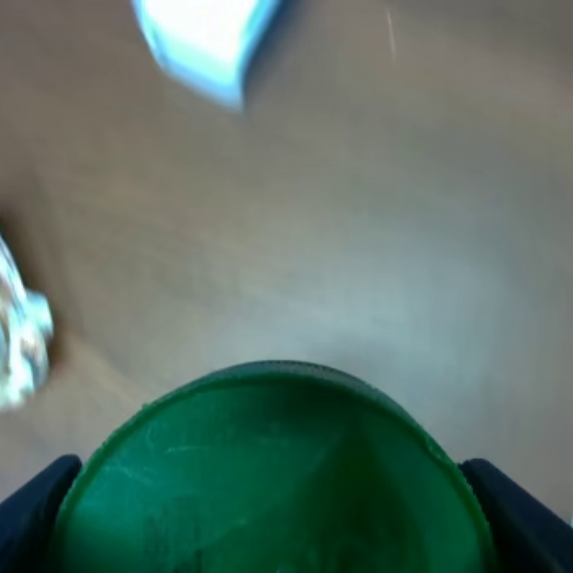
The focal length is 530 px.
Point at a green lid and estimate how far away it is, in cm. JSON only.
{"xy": [272, 482], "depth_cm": 7.2}
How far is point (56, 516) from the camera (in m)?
0.076
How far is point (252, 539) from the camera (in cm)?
7.2
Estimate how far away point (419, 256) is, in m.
0.392
